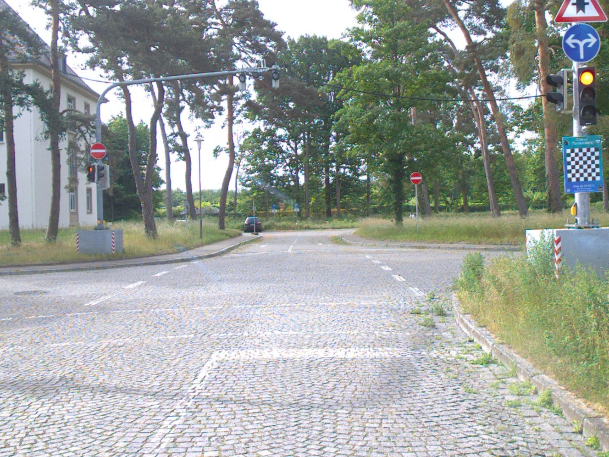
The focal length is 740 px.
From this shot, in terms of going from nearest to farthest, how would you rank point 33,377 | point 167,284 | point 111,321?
point 33,377 → point 111,321 → point 167,284

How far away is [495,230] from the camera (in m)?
32.7

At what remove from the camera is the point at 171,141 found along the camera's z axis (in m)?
48.4

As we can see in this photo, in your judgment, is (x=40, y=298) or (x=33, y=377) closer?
(x=33, y=377)

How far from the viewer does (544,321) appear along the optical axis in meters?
7.89

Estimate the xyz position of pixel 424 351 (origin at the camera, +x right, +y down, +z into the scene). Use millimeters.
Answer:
(1351, 1323, 8325)

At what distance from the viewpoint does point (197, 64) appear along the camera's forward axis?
33808mm

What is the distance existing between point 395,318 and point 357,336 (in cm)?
166

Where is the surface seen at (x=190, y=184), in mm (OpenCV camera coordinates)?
(-9834, -3601, 64277)

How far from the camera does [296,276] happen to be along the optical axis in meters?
18.1

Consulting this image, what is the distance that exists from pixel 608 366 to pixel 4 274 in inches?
814

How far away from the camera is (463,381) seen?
690 centimetres

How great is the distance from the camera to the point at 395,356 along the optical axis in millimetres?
7991

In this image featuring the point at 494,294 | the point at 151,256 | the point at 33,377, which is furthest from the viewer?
the point at 151,256

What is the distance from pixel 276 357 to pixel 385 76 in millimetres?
33072

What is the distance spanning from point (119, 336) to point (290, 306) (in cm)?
320

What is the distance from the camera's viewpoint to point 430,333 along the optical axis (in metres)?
9.64

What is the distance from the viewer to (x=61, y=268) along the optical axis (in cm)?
2509

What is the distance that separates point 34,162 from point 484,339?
4829cm

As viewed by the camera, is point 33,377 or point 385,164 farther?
point 385,164

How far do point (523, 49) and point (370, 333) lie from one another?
89.3ft

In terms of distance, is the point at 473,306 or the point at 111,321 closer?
the point at 473,306

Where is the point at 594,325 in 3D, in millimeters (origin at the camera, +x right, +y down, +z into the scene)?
(2799, 891, 7078)
